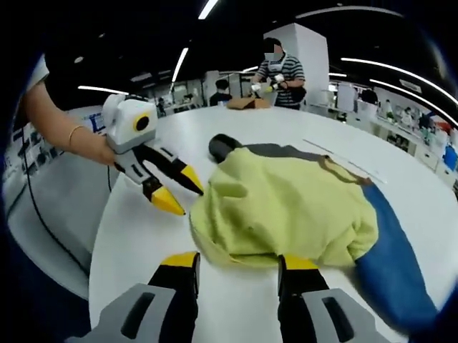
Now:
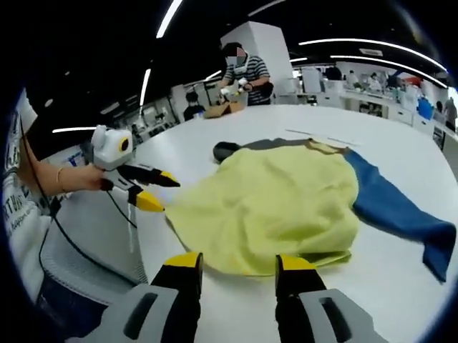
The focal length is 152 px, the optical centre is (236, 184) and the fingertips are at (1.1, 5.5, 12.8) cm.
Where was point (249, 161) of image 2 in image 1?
[248, 165]
